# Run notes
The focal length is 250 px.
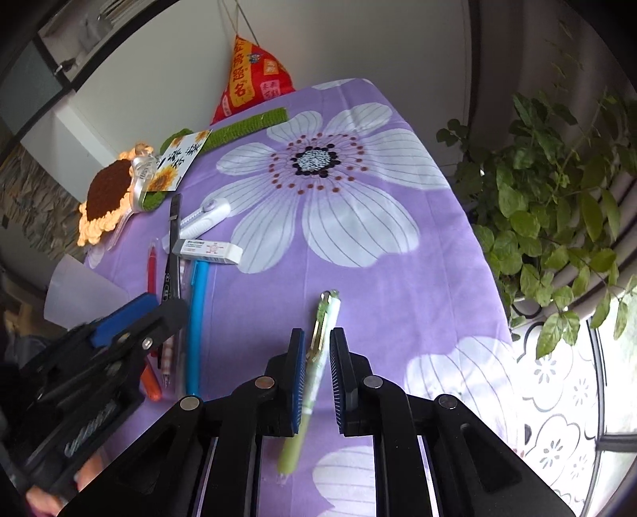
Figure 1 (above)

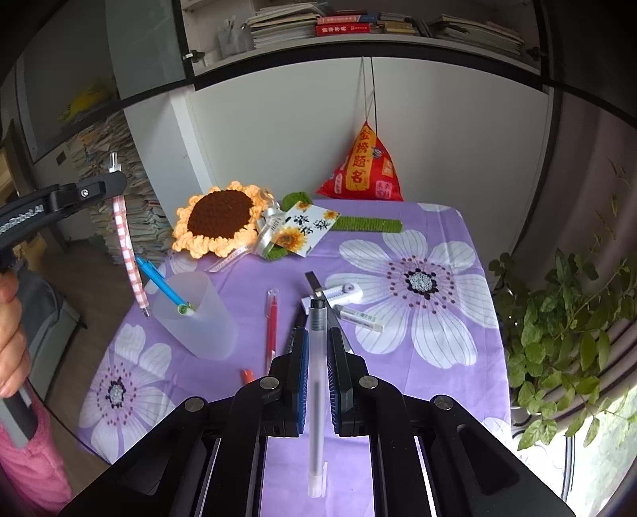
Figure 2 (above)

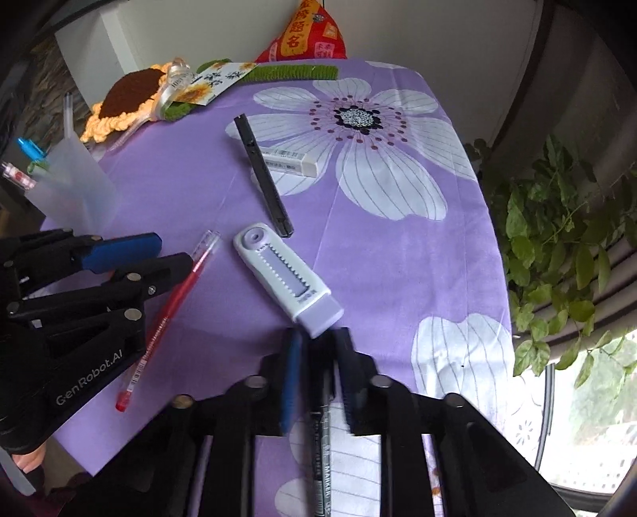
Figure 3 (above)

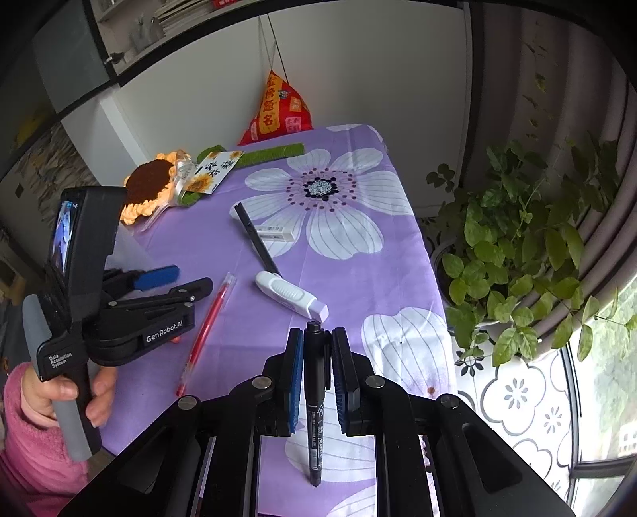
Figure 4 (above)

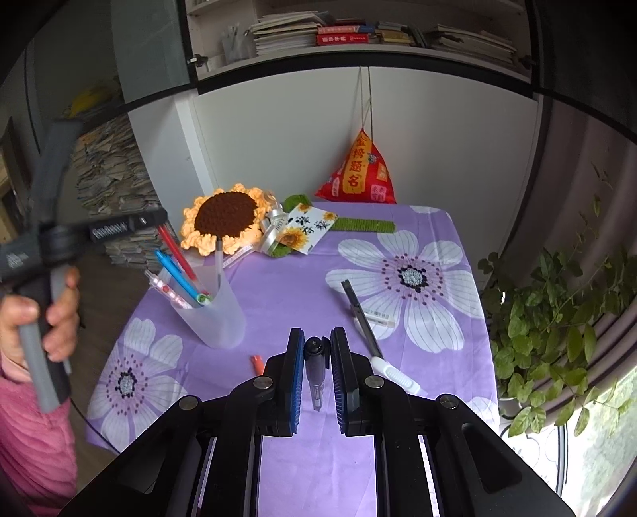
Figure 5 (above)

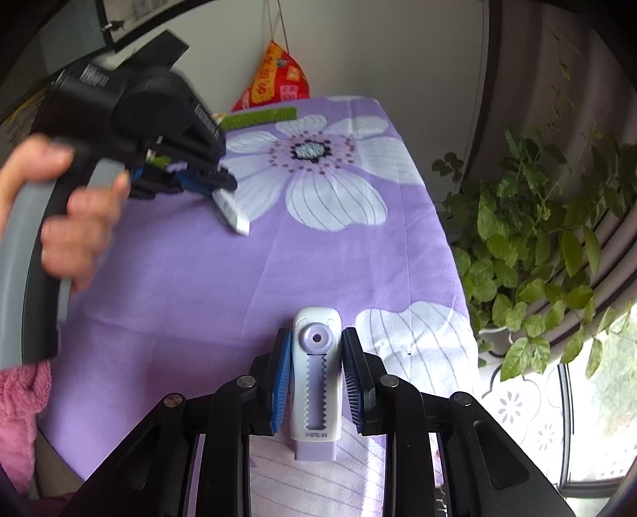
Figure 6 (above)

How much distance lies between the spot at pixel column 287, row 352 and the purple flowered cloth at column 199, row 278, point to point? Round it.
Approx. 11 centimetres
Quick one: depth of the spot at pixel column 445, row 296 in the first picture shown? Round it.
Approx. 14 centimetres
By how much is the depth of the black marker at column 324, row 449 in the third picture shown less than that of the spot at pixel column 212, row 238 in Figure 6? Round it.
10 centimetres
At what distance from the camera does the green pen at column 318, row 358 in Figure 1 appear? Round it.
Approx. 14 centimetres
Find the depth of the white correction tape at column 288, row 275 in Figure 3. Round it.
Approx. 13 centimetres
